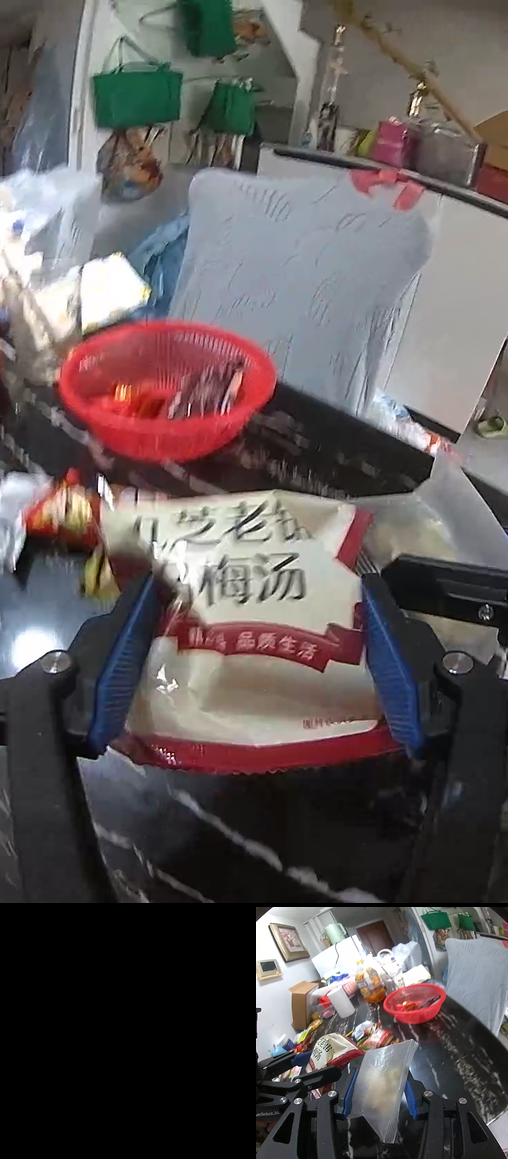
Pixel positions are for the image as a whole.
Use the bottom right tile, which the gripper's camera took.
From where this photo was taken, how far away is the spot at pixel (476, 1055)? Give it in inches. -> The distance between the lens and the spot at pixel (476, 1055) is 7.1 inches.
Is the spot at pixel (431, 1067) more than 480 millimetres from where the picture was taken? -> no
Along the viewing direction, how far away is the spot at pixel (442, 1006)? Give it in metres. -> The range from the camera to the spot at pixel (442, 1006) is 0.329 metres.
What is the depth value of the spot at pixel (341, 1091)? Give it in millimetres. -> The spot at pixel (341, 1091) sits 78 millimetres from the camera.
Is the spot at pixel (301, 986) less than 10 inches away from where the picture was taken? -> no
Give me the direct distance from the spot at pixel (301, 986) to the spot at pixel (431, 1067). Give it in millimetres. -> The straight-line distance between the spot at pixel (301, 986) and the spot at pixel (431, 1067) is 762 millimetres.
